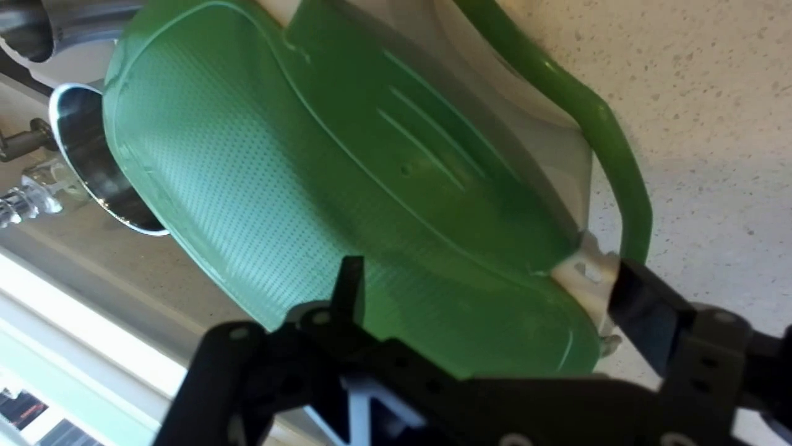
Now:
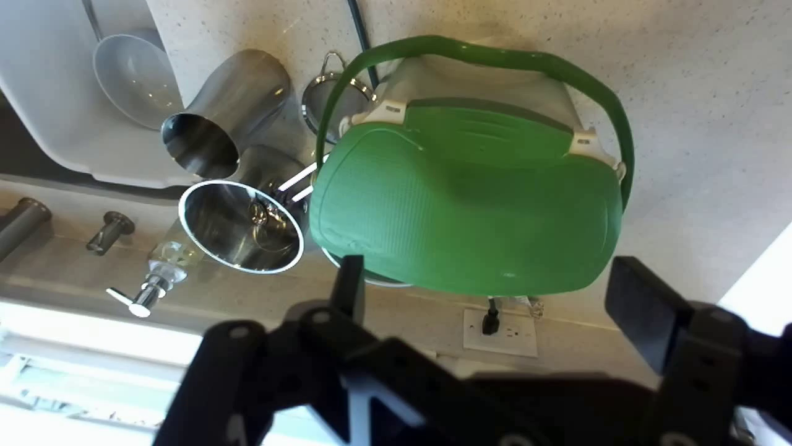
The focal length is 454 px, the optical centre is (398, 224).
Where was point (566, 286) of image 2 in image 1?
hidden
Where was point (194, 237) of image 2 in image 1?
[70, 162]
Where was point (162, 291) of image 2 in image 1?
[16, 215]
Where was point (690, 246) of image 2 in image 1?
hidden
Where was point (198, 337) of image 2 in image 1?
[54, 287]
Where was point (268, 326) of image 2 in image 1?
[147, 303]
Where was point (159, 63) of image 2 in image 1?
out of view
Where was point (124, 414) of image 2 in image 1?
out of view
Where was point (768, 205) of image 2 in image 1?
out of view
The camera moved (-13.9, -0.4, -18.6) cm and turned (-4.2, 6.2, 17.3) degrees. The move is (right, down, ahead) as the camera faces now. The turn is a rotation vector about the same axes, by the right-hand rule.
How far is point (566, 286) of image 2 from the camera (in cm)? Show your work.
In image 1: hidden, so can't triangulate
Depth by eye ≈ 41.5 cm
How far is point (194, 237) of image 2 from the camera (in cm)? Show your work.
In image 1: (70, 162)
Lens distortion: small
Corrected for the turn = (70, 162) rotated by (4.2, -6.2, -17.3) degrees = (-22, 240)
Shift in x = -22 - 194 = -216 px
Pixels from centre = -22 - 398 = -420 px
Depth = (focal length × move right - pixels from centre × move ahead) / shift = (454 × (-13.9) - (-420) × (-18.6)) / (-216) = (-6310.6 - 7812) / (-216) = -14122.6 / (-216) = 65.4 cm
